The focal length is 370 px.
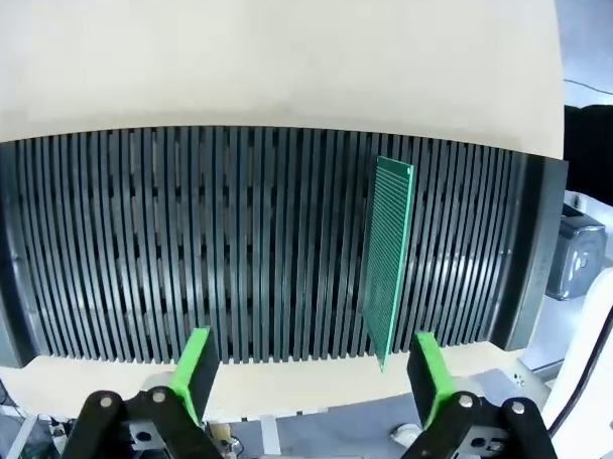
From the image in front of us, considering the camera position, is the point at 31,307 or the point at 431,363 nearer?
the point at 431,363

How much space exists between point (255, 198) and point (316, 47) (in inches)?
4.65

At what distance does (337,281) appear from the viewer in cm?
26.6

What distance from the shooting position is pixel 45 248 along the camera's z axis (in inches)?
8.41

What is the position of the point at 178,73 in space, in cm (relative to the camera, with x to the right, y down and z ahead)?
(-8.9, -11.0, 22.6)

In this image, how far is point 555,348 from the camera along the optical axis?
161.8cm

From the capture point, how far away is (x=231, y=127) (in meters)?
0.221

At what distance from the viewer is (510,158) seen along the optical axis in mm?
261

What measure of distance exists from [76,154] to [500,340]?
381 millimetres

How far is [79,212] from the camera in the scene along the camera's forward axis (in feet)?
0.703

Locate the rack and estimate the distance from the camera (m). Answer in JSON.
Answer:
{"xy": [136, 249], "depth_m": 0.231}

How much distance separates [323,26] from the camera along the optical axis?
9.17 inches

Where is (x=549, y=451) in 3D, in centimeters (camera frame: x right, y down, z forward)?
(6.4, 5.7, 6.5)

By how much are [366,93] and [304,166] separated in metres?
0.077

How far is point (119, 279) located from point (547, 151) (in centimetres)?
39.2

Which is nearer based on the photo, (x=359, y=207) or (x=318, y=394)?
(x=359, y=207)

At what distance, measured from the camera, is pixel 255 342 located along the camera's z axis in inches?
10.37

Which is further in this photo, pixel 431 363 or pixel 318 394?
pixel 318 394
